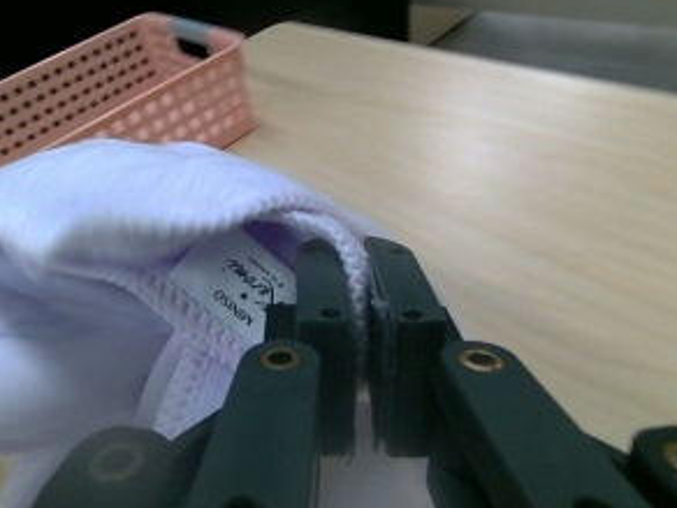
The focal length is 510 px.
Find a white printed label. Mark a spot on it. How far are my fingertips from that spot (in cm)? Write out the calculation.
Where the fingertips would meet: pixel (345, 277), depth ≈ 11.2 cm
White printed label: pixel (237, 286), depth ≈ 12.4 cm
Forward = object depth − fingertip depth = 12.4 − 11.2 = 1.2 cm
Right of the fingertips ≈ -2.5 cm
Down from the fingertips ≈ 0.3 cm
Total distance = √(forward² + right² + down²) = √(1.2² + (-2.5)² + 0.3²) = 2.8 cm
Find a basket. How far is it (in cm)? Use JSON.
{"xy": [63, 98], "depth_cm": 53.9}
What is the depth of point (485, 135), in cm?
38.9
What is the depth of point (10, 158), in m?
0.525
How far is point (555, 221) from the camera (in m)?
0.309
